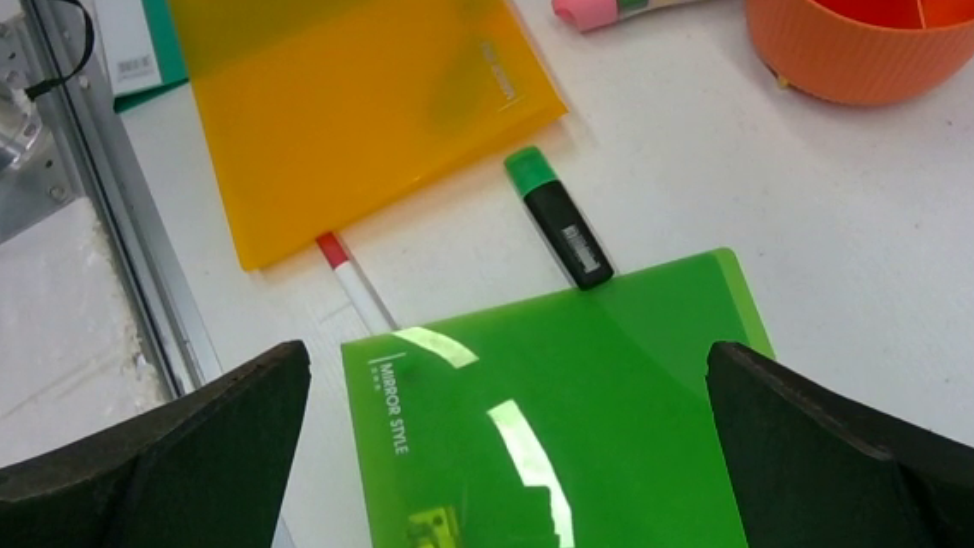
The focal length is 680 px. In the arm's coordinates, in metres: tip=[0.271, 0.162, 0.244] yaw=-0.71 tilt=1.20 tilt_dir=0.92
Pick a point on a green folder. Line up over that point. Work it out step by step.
Green folder: at (560, 471)
Going straight down, the gripper lands at: (578, 446)
Gap right in the picture ≈ -0.010 m
Gap up in the picture ≈ -0.014 m
Picture right, in the arm's axes = (cos(yaw), sin(yaw)) = (cos(-0.71), sin(-0.71)) = (0.758, -0.652)
Picture up, in the arm's axes = (-sin(yaw), cos(yaw)) = (0.652, 0.758)
Move = gap right * picture right + gap up * picture up = -0.010 * (0.758, -0.652) + (-0.014) * (0.652, 0.758) = (-0.017, -0.004) m
Target = tip + move = (0.271, 0.162) + (-0.017, -0.004) = (0.254, 0.158) m
Length of the move = sqrt((-0.017)^2 + (-0.004)^2) = 0.017 m
Lined up to begin with (within 0.02 m)? 0.017 < 0.02, so yes
